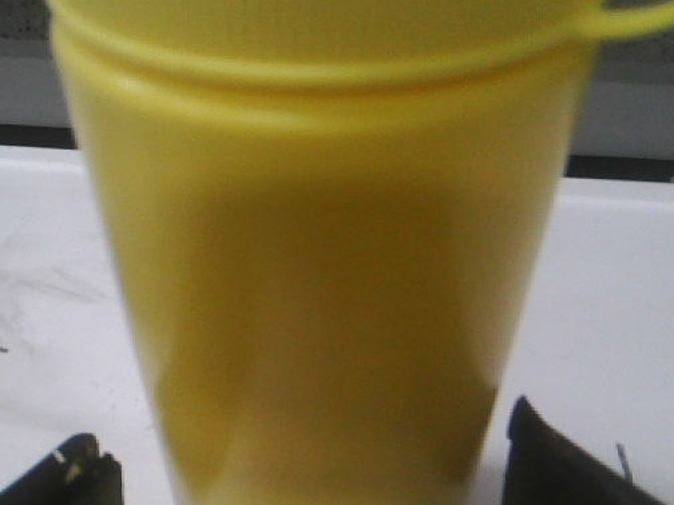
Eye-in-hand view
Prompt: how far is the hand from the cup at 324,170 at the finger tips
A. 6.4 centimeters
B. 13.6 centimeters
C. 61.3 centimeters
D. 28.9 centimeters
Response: A

